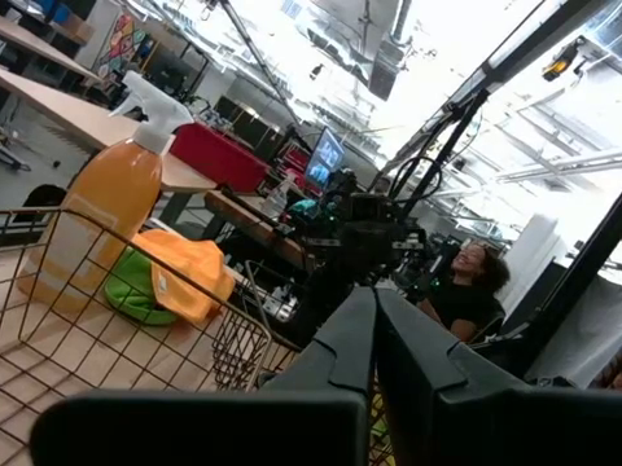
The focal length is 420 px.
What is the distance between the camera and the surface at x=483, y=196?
Approx. 541.0cm.
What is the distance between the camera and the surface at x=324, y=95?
Approx. 556.0cm.
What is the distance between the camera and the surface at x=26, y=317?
Approx. 42.4cm.
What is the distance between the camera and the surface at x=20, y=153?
Approx. 352.6cm.
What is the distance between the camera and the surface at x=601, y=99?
Approx. 354.0cm.
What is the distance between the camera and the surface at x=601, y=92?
Approx. 347.9cm.
